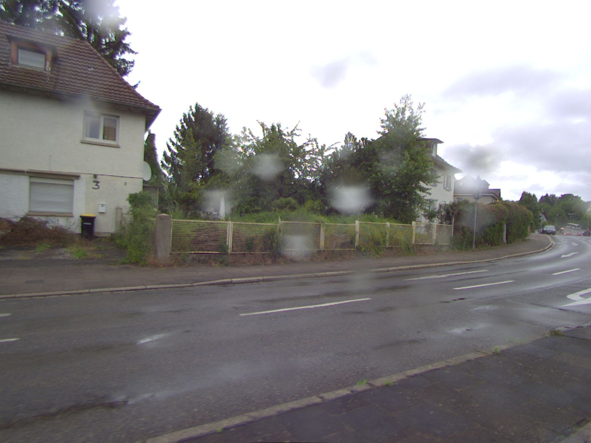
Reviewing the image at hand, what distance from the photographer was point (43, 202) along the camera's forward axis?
1478 cm

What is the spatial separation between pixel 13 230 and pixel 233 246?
838cm

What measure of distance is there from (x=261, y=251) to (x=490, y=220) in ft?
56.4

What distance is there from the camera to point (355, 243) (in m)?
15.6

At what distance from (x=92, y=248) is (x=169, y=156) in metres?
36.9

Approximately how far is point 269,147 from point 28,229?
19986mm

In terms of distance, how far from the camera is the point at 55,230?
1430cm

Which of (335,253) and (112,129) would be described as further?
(112,129)

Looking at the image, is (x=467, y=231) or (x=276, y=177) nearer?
(x=467, y=231)

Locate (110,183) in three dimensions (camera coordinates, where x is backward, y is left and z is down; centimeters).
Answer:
(-1582, 808, -161)

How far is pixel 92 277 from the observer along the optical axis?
8.72 m

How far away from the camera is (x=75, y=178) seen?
597 inches

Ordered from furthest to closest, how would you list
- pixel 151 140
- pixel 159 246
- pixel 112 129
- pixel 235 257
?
pixel 151 140 > pixel 112 129 > pixel 235 257 > pixel 159 246

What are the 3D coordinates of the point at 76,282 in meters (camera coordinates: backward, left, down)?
(-8.13, 4.95, 1.33)

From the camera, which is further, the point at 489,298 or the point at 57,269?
the point at 57,269

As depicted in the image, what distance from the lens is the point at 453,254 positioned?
686 inches

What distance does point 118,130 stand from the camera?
52.2 feet

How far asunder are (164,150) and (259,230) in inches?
1505

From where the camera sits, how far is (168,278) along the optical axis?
8955 millimetres

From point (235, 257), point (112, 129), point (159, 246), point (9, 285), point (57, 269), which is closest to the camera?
point (9, 285)

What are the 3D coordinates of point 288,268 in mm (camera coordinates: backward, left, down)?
(-11115, 231, 1395)

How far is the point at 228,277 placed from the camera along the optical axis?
9.62m

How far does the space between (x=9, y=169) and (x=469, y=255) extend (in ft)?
65.4
